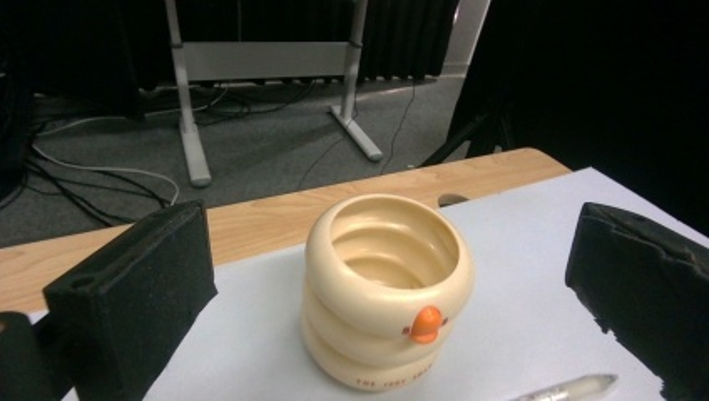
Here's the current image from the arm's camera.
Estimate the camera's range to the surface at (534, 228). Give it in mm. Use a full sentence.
The surface at (534, 228) sits 406 mm from the camera.
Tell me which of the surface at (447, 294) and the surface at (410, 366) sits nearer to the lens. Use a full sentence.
The nearer to the camera, of the surface at (447, 294) and the surface at (410, 366), is the surface at (447, 294).
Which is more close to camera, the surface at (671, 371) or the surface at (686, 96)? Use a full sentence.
Checking the surface at (671, 371) against the surface at (686, 96), the one with less depth is the surface at (671, 371).
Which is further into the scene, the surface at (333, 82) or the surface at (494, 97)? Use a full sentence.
Comparing the surface at (333, 82) with the surface at (494, 97), the object at greater depth is the surface at (333, 82).
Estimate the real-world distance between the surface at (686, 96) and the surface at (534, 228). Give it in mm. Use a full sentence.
The segment joining the surface at (686, 96) and the surface at (534, 228) has a length of 640 mm.
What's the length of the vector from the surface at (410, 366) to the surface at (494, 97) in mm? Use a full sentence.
Between the surface at (410, 366) and the surface at (494, 97), the distance is 1340 mm.
